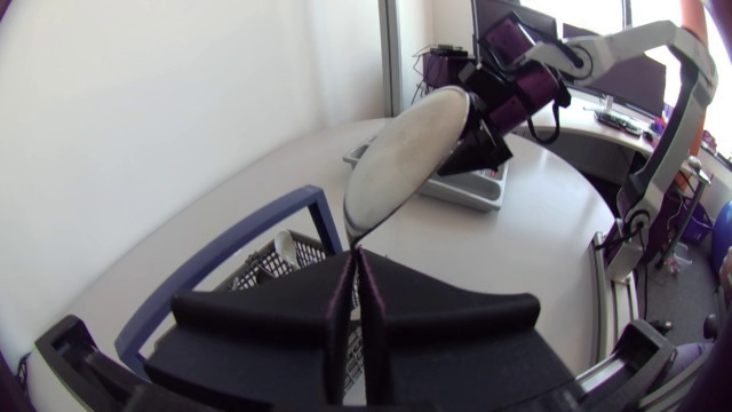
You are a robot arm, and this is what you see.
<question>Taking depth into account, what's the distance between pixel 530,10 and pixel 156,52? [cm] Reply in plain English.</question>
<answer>Measured in 3D, the distance from pixel 530,10 to pixel 156,52 is 161.4 centimetres.</answer>
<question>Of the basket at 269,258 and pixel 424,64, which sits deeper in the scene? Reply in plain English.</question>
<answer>Between the basket at 269,258 and pixel 424,64, the greater distance from the camera belongs to pixel 424,64.</answer>
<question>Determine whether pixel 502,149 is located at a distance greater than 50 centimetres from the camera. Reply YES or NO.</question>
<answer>NO.</answer>
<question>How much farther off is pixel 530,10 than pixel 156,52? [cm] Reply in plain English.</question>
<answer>The additional distance from the camera to pixel 530,10, beyond pixel 156,52, is 49.5 centimetres.</answer>
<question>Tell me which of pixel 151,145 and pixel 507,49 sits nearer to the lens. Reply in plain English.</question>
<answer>Of pixel 151,145 and pixel 507,49, the one in front from the camera's view is pixel 507,49.</answer>
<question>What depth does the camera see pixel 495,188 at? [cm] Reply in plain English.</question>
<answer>The z-distance from the camera to pixel 495,188 is 48.4 centimetres.</answer>
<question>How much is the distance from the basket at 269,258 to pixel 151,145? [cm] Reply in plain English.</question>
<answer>The basket at 269,258 and pixel 151,145 sit about 46.4 centimetres from each other.</answer>
